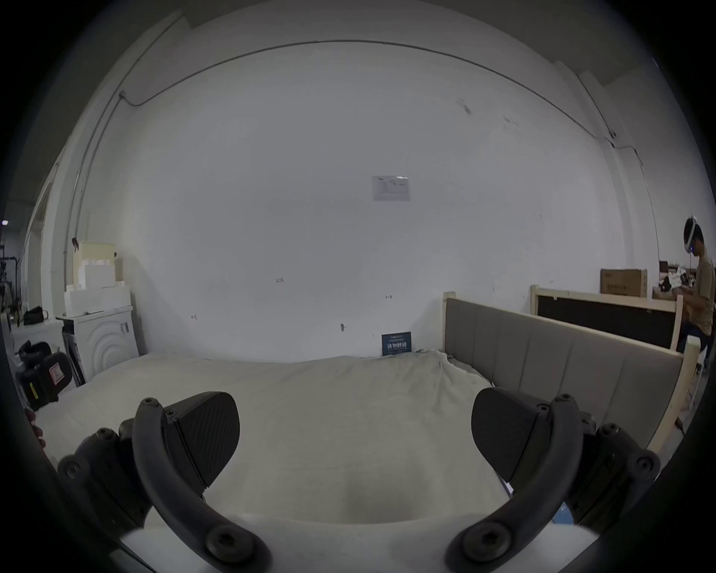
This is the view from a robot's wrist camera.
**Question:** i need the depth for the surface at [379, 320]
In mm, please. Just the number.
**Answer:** 1190

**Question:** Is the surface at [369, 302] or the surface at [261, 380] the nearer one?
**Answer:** surface at [261, 380]

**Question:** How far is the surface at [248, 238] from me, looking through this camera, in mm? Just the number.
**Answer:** 1108

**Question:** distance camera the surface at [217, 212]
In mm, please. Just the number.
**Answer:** 1079

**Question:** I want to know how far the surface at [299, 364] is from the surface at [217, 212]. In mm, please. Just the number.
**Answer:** 1049

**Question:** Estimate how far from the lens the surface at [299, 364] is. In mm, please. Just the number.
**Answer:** 1072

